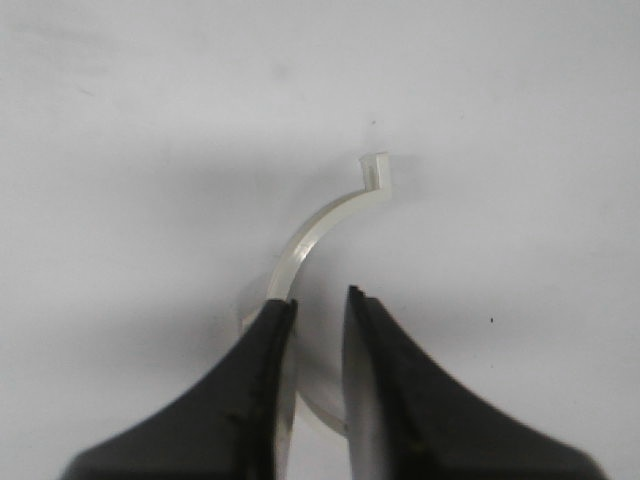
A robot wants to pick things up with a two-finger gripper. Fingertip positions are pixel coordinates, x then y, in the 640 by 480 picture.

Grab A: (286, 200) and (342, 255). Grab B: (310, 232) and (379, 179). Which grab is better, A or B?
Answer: A

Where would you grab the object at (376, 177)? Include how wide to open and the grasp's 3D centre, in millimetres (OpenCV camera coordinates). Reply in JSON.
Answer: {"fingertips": [[294, 197], [346, 245]], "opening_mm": 32, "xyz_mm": [0, 2, 217]}

